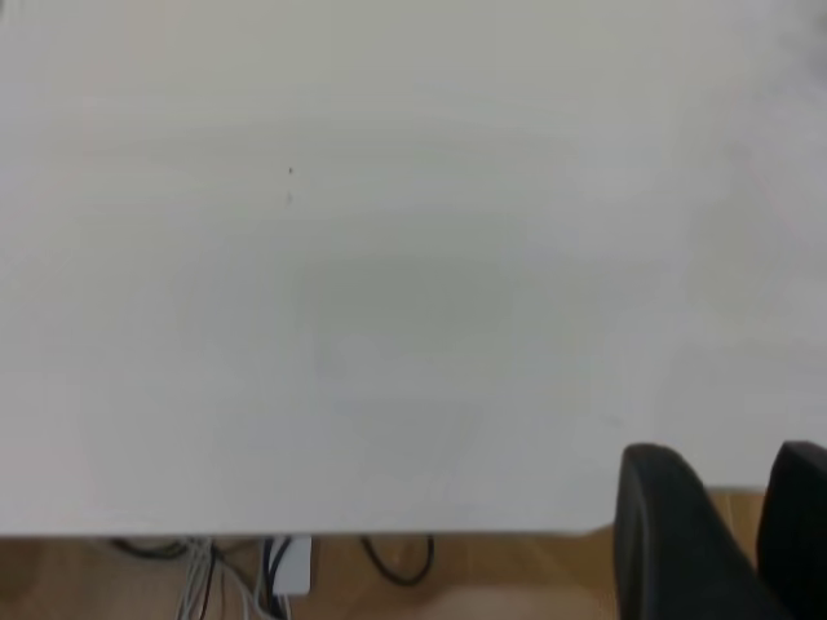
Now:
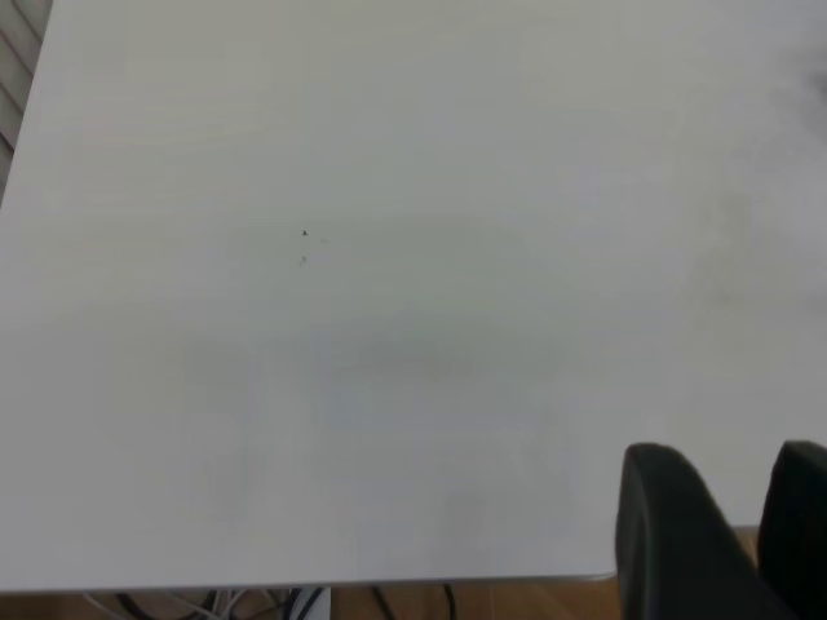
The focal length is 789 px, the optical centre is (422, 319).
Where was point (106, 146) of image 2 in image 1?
[89, 75]
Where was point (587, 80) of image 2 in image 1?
[594, 22]
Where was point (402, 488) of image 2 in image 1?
[389, 441]
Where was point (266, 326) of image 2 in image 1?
[254, 271]
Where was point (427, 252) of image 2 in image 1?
[421, 200]
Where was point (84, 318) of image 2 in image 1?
[66, 257]
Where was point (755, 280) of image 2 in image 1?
[755, 241]
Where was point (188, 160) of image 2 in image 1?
[174, 93]
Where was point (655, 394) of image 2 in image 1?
[647, 354]
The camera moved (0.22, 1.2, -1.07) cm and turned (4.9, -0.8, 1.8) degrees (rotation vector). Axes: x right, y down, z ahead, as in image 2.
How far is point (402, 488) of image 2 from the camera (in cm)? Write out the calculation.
Same point in image 1: (389, 441)
Lens distortion: small
With the camera's turn undone = (389, 441) rotated by (-4.9, 0.8, -1.8) degrees = (405, 512)
Shift in y = 512 - 488 = 24 px
Pixels from centre = 512 - 319 = 193 px
Depth = (focal length * move down - pixels from centre * move ahead) / shift = (789 * 1.2 - 193 * (-1.07)) / 24 = (946.8 - (-206.51)) / 24 = 1153.31 / 24 = 48.1 cm
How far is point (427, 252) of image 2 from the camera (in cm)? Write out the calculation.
Same point in image 1: (421, 200)
Lens distortion: small
With the camera's turn undone = (421, 200) rotated by (-4.9, 0.8, -1.8) degrees = (429, 268)
Shift in y = 268 - 252 = 16 px
Pixels from centre = 268 - 319 = -51 px
Depth = (focal length * move down - pixels from centre * move ahead) / shift = (789 * 1.2 - (-51) * (-1.07)) / 16 = (946.8 - 54.57) / 16 = 892.23 / 16 = 55.8 cm
